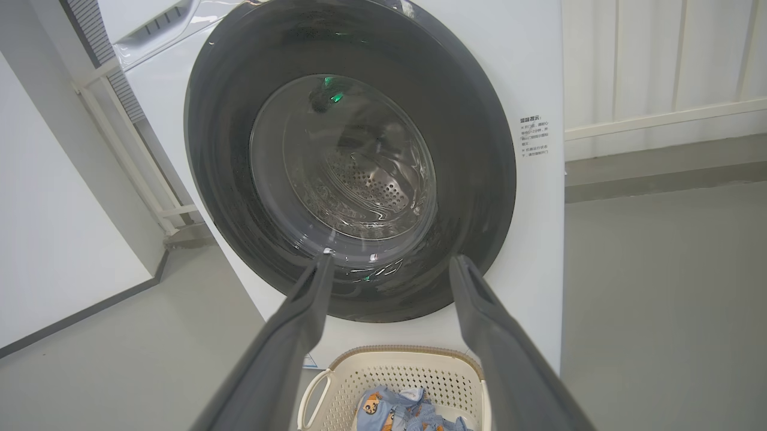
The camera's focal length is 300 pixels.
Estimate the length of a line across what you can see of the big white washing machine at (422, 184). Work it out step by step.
Real size ≈ 59.0 cm
Edges: (185, 184), (562, 184)
Size in pixels = 562 - 185 = 377 px
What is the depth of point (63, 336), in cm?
131.9
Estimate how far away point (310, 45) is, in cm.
33.2
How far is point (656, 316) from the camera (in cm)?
61.5
